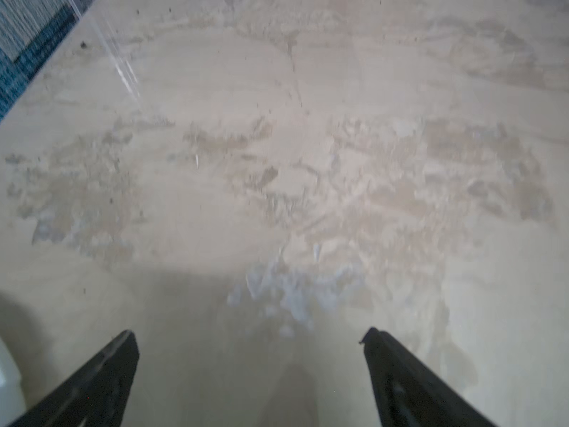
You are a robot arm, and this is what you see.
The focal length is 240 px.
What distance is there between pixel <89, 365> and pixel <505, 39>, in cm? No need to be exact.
around 39 cm
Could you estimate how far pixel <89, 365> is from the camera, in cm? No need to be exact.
around 7 cm
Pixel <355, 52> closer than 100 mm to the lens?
no
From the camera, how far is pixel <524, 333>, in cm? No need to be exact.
around 14 cm
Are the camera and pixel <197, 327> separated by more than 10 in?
no
